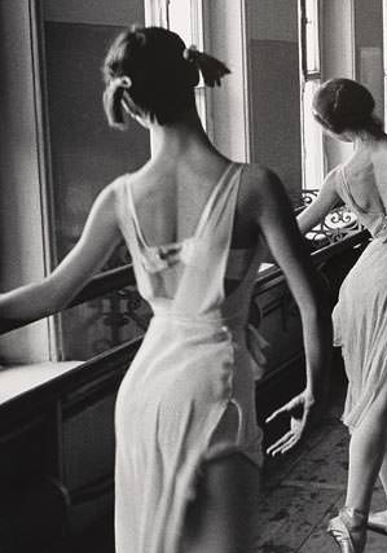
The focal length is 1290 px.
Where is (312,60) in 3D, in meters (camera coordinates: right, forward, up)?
(0.69, 7.45, 1.25)

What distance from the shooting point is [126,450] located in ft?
7.77

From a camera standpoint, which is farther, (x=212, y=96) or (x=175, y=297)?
(x=212, y=96)

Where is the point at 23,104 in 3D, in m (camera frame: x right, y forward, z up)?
(-0.51, 3.92, 0.52)

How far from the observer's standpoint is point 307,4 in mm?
7409

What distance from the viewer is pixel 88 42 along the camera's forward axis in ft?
14.0

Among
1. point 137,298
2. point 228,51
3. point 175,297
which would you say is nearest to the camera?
point 175,297

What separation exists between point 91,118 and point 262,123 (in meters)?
2.01

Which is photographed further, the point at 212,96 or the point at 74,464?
the point at 212,96

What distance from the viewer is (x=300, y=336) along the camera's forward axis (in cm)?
675

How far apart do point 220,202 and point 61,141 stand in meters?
1.86

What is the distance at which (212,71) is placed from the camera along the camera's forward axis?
2546 millimetres

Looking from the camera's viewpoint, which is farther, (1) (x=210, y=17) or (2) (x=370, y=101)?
(1) (x=210, y=17)

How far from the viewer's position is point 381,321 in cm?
407

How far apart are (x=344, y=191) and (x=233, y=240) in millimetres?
1800

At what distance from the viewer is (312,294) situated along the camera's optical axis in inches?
94.6

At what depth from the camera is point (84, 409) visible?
425cm

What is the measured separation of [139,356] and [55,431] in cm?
166

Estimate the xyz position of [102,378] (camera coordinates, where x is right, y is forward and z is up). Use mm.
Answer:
(-305, 4345, -345)

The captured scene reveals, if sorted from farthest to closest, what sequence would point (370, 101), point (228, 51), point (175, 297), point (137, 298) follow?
1. point (228, 51)
2. point (137, 298)
3. point (370, 101)
4. point (175, 297)

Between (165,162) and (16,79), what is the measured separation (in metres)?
1.68

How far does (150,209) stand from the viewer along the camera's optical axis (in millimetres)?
2346

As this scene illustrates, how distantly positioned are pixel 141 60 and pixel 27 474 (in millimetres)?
1911
